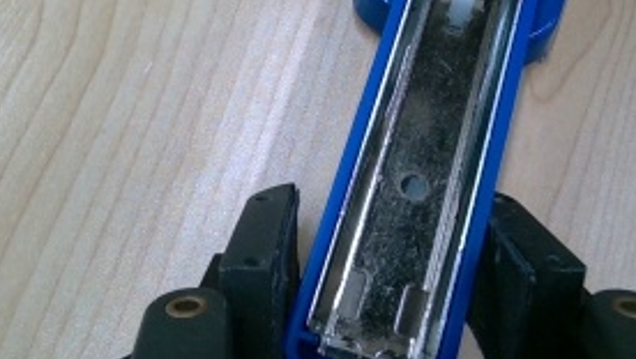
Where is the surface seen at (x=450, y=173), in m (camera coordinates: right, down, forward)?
(0.022, -0.001, 0.082)

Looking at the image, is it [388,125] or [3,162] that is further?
[3,162]

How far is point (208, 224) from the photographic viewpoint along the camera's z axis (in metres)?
0.114

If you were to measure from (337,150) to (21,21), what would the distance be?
8.9 cm

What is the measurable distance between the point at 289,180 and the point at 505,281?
0.187 feet

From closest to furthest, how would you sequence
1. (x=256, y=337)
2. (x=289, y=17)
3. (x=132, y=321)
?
1. (x=256, y=337)
2. (x=132, y=321)
3. (x=289, y=17)

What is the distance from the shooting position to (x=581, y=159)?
0.117 metres

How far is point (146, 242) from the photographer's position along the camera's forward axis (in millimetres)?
114

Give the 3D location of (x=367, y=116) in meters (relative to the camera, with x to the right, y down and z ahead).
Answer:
(0.008, -0.010, 0.084)

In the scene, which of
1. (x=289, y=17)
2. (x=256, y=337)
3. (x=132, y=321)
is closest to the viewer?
(x=256, y=337)

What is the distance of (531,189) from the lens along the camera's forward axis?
115mm

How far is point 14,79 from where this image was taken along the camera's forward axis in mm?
128

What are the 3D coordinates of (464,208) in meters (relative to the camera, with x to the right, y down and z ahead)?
(0.023, 0.005, 0.080)

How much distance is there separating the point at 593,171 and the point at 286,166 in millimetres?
72

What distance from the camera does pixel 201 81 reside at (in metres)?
0.126

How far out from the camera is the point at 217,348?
0.060 metres

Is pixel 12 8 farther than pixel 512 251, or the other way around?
pixel 12 8

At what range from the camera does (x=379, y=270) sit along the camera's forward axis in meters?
0.078

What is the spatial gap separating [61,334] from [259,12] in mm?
90

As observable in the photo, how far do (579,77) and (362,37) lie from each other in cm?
5.4

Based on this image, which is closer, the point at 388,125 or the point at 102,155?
the point at 388,125

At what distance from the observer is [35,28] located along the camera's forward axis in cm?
13.3
